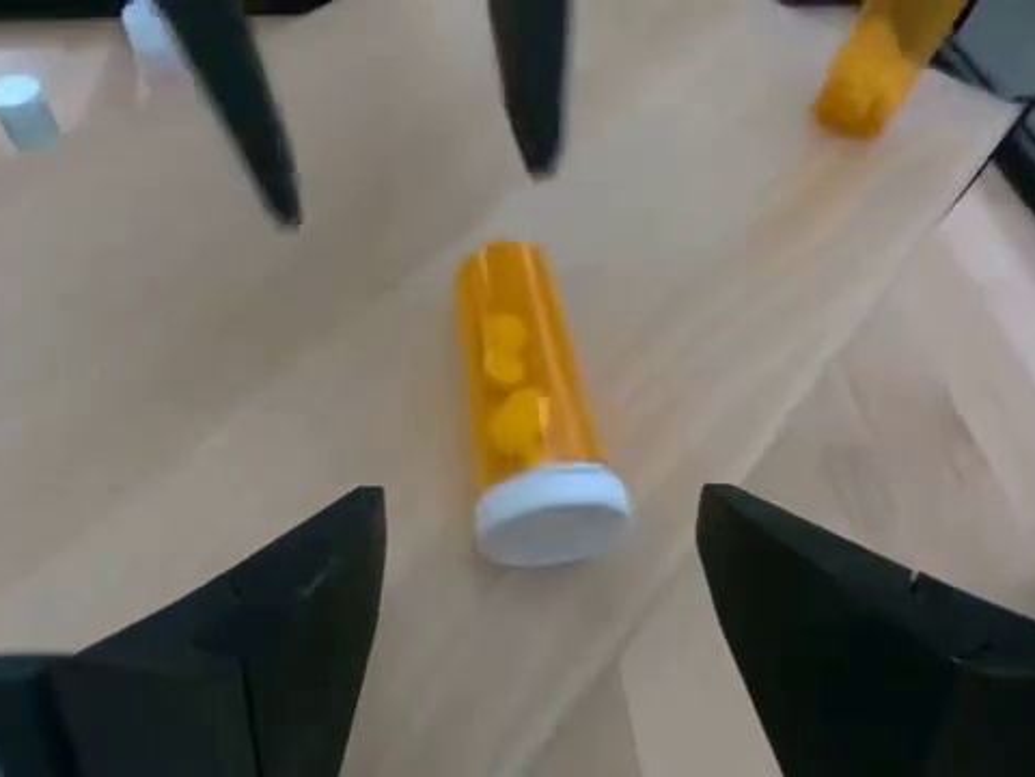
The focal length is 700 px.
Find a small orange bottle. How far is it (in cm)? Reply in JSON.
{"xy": [553, 516], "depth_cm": 11.5}
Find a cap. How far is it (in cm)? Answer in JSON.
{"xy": [18, 104], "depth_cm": 33.3}
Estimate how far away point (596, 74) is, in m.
0.217
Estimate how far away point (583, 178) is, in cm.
19.0
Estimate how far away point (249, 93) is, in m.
0.103
